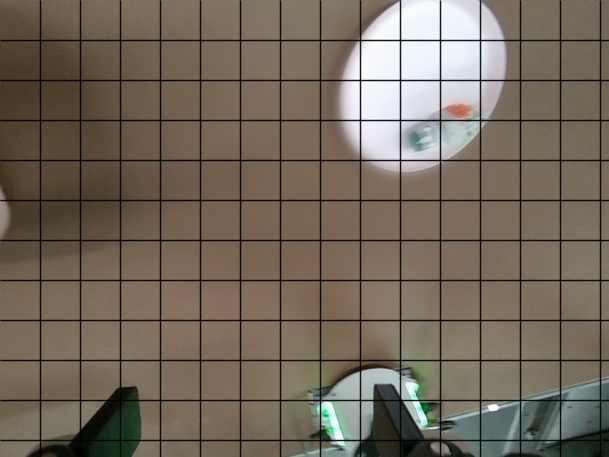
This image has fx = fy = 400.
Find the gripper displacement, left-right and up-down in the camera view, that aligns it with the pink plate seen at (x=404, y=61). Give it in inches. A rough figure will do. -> right 6 inches, then up 9 inches
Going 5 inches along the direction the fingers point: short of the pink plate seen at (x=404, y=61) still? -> yes
